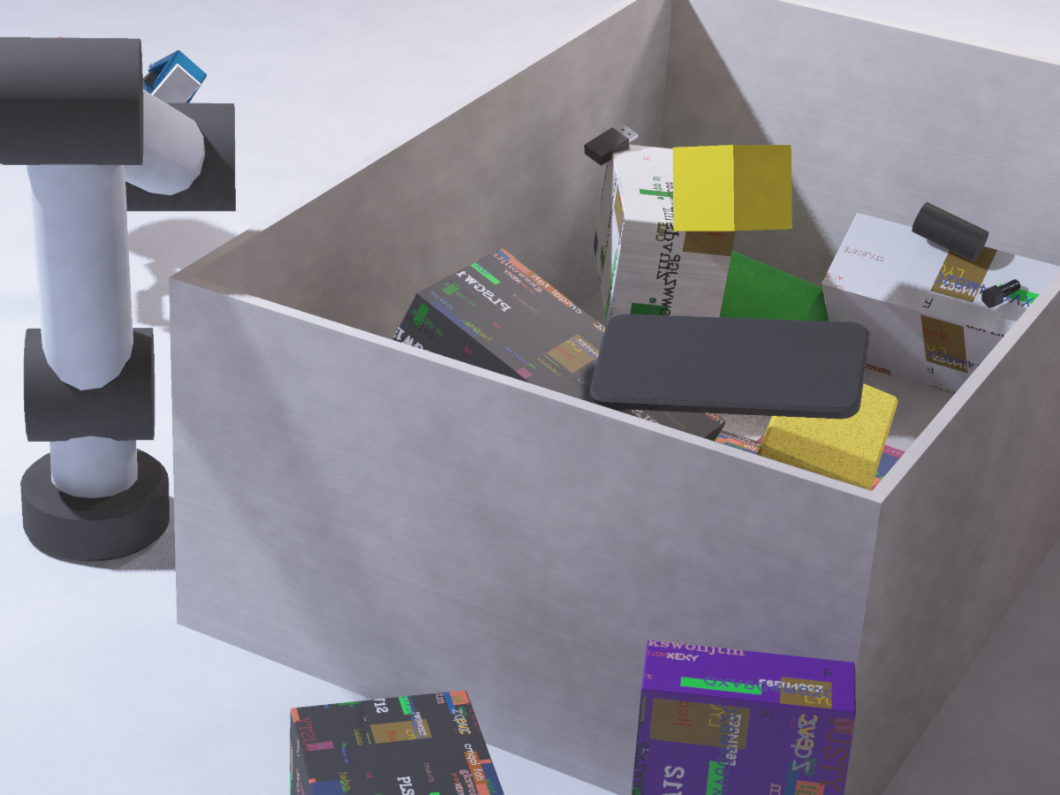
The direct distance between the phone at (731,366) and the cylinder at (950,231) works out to 0.33 meters.
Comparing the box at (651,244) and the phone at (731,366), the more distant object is the box.
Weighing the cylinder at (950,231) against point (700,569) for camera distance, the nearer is point (700,569).
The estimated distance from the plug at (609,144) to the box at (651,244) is 0.11 meters.
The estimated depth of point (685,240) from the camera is 1.49 meters.
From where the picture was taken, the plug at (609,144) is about 1.58 meters away.
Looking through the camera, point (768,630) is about 1.15 meters away.
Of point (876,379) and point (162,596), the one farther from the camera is point (876,379).
